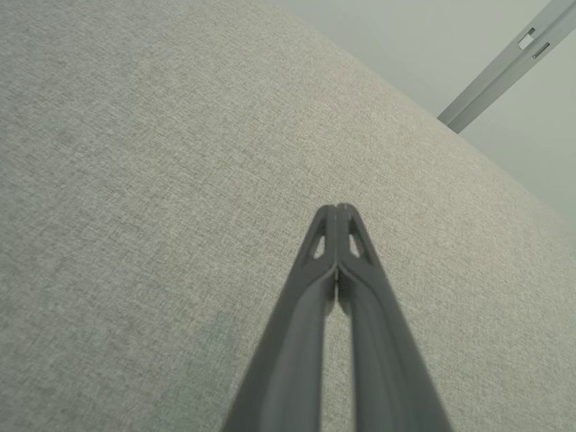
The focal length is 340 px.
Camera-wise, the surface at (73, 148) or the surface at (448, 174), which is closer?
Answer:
surface at (73, 148)
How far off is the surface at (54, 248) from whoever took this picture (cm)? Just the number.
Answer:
14.3
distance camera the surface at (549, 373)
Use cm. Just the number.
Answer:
21.9
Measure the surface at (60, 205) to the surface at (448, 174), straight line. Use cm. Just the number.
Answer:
30.2
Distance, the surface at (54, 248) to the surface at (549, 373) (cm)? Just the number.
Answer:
30.5
